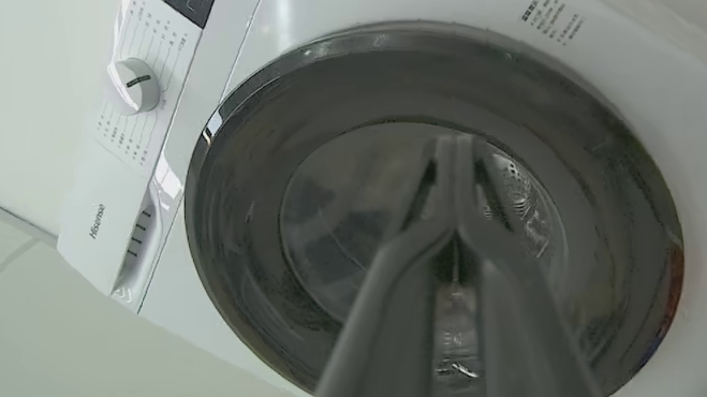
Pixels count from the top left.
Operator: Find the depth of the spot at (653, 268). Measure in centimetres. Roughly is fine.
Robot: ~45 cm.
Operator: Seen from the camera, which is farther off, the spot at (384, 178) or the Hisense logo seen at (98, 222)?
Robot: The Hisense logo seen at (98, 222).
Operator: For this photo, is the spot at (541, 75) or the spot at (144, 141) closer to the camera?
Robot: The spot at (541, 75).
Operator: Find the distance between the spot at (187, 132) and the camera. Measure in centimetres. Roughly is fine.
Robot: ~57 cm.
